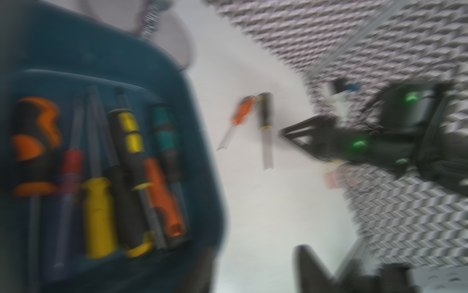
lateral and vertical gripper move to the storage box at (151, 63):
Left 4.7 in, up 3.6 in
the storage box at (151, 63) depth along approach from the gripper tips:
6.6 in
